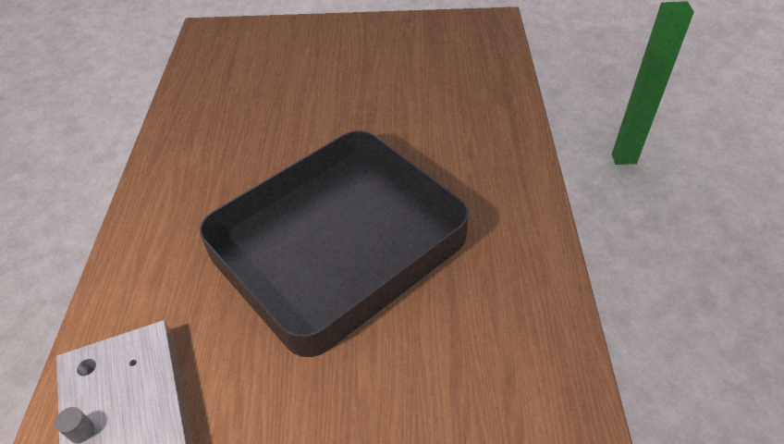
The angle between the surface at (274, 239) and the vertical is 90°.
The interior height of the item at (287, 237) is 4.0 centimeters.
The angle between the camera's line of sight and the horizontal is 49°.
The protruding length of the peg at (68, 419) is 2.7 centimeters.
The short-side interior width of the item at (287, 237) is 21.2 centimeters.
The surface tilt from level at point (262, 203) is 89°.
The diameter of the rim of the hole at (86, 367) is 1.9 centimeters.
